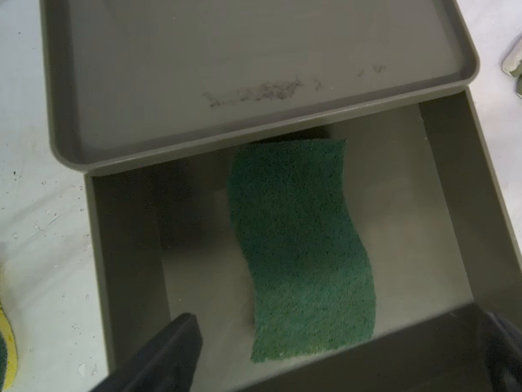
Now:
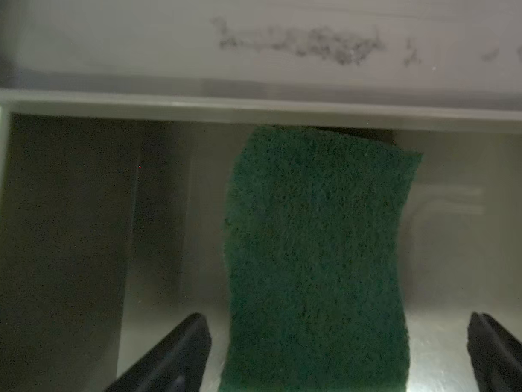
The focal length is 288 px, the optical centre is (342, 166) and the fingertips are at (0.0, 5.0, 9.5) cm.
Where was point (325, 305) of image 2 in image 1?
[310, 248]
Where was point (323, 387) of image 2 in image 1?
[322, 299]
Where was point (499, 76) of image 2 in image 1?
[367, 83]
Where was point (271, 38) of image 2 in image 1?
[239, 95]
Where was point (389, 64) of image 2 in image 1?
[307, 92]
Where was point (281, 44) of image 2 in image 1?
[245, 97]
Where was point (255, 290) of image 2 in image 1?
[263, 253]
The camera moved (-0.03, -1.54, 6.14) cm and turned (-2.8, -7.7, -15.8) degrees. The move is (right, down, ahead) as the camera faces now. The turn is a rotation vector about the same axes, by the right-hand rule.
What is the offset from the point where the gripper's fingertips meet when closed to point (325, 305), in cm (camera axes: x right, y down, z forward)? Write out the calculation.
Same point in image 1: (310, 248)
Lens distortion: small
Without the rotation = (310, 248) rotated by (2.8, 7.7, 15.8) degrees = (330, 226)
Parallax in y = 226 - 305 = -79 px
Pixels from centre = 226 - 166 = 60 px
Depth = (focal length * move down - pixels from centre * move ahead) / parallax = (288 * (-1.54) - 60 * 6.14) / (-79) = (-443.52 - 368.4) / (-79) = -811.92 / (-79) = 10.3 cm
Right of the camera: about -0.6 cm
Down from the camera: about 4.7 cm
From the fingertips = (right, down, depth) - fingertips = (-0.6, 4.7, 10.3) - (0.0, 5.0, 9.5) = (-0.6, -0.3, 0.8) cm
Between the fingers? maybe
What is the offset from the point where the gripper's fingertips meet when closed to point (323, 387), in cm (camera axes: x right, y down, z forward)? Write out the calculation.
Same point in image 1: (322, 299)
Lens distortion: small
Without the rotation = (322, 299) rotated by (2.8, 7.7, 15.8) degrees = (328, 277)
Parallax in y = 277 - 387 = -110 px
Pixels from centre = 277 - 166 = 111 px
Depth = (focal length * move down - pixels from centre * move ahead) / parallax = (288 * (-1.54) - 111 * 6.14) / (-110) = (-443.52 - 681.54) / (-110) = -1125.06 / (-110) = 10.2 cm
Right of the camera: about -0.7 cm
Down from the camera: about 7.3 cm
From the fingertips = (right, down, depth) - fingertips = (-0.7, 7.3, 10.2) - (0.0, 5.0, 9.5) = (-0.7, 2.3, 0.7) cm
Between the fingers? no
